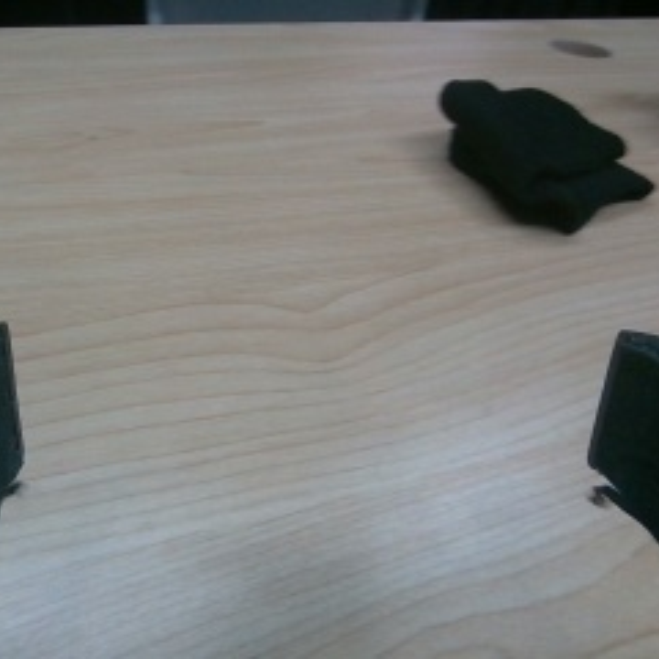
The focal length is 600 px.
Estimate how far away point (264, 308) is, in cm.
21.0
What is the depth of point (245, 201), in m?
0.27
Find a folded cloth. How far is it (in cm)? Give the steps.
Pixel: (536, 152)
Edges: (441, 94), (608, 205)
Size in pixels = √((608 − 441)² + (205 − 94)²) = 201 px
True size ≈ 9.4 cm
Distance = focal length × true size / size in pixels = 600 × 9.4 / 201 = 28.1 cm
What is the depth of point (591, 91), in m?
0.41
